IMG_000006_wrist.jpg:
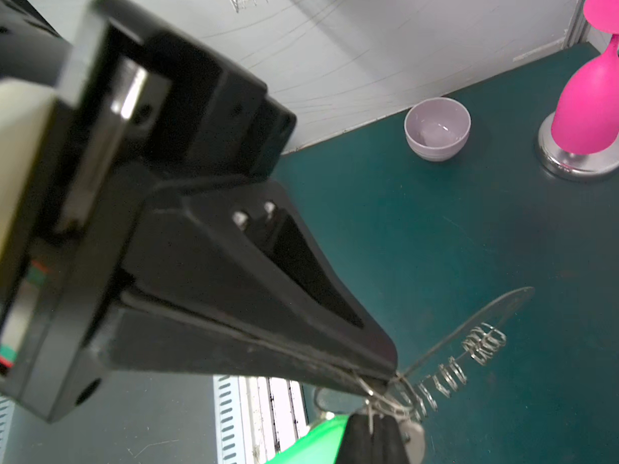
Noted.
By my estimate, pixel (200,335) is 10.2 centimetres from the camera.
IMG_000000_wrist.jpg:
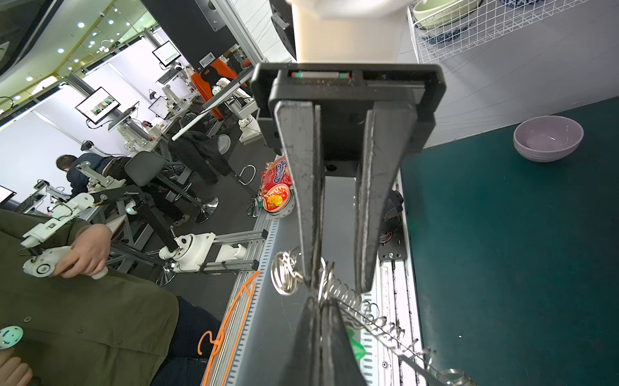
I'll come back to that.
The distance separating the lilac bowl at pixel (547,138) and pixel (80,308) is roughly 141.8 centimetres.
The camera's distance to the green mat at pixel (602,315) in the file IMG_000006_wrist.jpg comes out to 41.7 centimetres.
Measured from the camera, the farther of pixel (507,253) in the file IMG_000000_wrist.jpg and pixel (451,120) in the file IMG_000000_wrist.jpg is pixel (451,120) in the file IMG_000000_wrist.jpg.
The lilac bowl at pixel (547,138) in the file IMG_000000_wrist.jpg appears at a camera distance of 57.0 centimetres.
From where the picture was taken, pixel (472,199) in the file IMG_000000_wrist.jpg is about 57.5 centimetres away.
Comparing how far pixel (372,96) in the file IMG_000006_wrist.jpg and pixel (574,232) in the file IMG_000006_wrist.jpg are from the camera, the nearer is pixel (574,232) in the file IMG_000006_wrist.jpg.
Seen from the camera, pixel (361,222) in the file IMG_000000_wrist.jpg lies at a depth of 10.0 centimetres.
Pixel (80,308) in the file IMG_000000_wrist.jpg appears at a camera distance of 66.8 centimetres.
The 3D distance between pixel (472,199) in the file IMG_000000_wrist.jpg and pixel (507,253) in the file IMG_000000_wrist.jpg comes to 14.5 centimetres.
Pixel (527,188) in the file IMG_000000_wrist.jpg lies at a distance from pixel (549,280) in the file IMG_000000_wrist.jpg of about 21.4 centimetres.
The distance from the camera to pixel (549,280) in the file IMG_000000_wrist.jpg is 41.5 centimetres.
